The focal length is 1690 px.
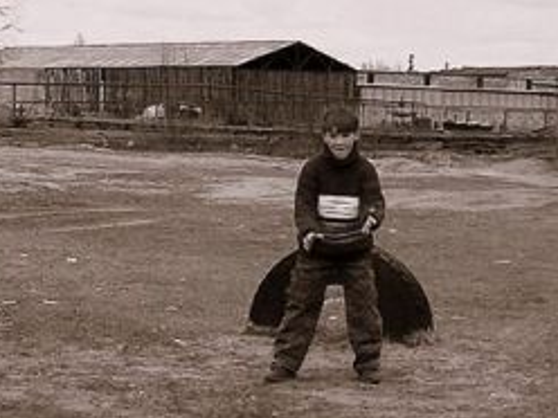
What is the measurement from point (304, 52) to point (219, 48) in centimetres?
353

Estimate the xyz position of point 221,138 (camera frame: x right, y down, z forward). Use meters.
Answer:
(-1.53, -1.89, 45.16)

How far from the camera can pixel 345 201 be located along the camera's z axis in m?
9.87

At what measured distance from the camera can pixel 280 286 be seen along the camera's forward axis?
39.2 feet

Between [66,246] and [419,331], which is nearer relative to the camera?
[419,331]

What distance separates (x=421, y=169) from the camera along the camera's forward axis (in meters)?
39.4

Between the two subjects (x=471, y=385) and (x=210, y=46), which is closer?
(x=471, y=385)

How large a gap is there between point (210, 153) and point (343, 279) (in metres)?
32.8

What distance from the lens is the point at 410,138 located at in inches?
1981

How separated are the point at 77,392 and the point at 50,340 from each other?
1963 mm

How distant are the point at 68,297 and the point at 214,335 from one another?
2.33 metres

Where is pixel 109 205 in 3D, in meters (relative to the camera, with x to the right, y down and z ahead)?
(-2.54, -0.05, 25.16)

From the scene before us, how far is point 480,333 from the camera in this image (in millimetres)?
12292

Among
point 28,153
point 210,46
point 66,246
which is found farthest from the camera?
point 210,46

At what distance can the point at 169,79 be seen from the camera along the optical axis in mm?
61991

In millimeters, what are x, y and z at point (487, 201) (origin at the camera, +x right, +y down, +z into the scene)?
(3444, -129, 28393)

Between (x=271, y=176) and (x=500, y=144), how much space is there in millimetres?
18421

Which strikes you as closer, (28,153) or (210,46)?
(28,153)

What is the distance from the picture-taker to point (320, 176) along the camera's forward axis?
9.91 meters

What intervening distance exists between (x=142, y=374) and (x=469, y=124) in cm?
5514

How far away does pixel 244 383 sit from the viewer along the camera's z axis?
989 centimetres

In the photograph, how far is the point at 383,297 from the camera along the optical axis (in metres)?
11.6

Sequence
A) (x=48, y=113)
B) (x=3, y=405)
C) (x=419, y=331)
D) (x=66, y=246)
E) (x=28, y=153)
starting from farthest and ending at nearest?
(x=48, y=113)
(x=28, y=153)
(x=66, y=246)
(x=419, y=331)
(x=3, y=405)
